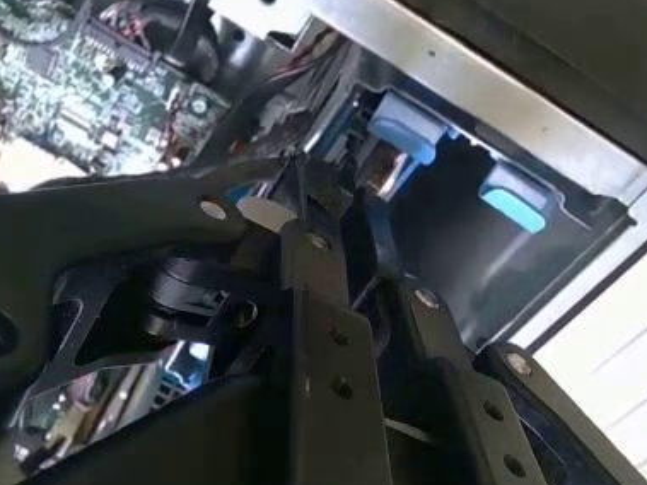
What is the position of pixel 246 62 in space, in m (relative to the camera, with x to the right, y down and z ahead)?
(-0.035, -0.081, 0.302)

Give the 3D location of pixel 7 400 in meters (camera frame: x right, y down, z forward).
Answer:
(-0.031, 0.015, 0.065)

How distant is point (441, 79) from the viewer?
13.4 centimetres

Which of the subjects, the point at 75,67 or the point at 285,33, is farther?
the point at 75,67

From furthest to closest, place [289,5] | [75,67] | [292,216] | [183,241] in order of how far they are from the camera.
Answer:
[75,67]
[289,5]
[292,216]
[183,241]

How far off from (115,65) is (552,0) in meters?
0.222

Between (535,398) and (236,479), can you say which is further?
(535,398)

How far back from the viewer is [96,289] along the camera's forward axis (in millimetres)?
91

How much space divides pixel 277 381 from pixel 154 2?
0.233 m

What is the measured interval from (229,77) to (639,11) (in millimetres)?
209

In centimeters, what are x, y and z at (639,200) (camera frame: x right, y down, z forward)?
(6.7, -0.9, 14.4)

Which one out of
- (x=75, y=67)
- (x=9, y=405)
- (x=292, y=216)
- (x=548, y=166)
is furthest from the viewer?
(x=75, y=67)

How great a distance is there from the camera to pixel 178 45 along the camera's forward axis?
20.9cm

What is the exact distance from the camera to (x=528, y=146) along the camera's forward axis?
0.140m

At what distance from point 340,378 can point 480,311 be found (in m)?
0.127

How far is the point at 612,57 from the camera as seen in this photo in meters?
0.127

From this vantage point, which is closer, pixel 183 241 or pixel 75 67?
pixel 183 241

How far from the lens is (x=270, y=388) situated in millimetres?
85

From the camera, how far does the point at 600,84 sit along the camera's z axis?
5.12 inches

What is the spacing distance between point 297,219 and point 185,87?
197 mm

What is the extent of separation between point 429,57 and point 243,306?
0.202 feet

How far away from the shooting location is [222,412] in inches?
3.14

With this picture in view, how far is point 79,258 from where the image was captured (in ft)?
0.272
